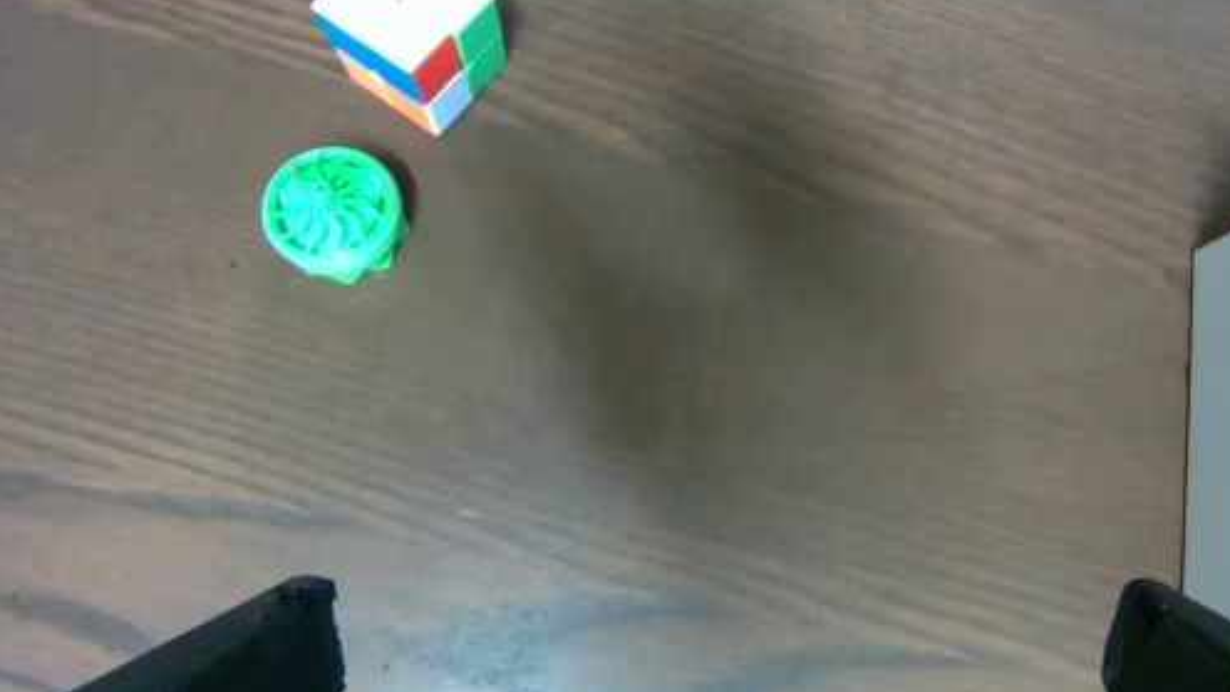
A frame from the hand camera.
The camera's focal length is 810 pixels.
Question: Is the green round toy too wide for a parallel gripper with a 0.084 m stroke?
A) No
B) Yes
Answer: A)

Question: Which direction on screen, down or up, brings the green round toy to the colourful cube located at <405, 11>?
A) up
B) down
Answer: A)

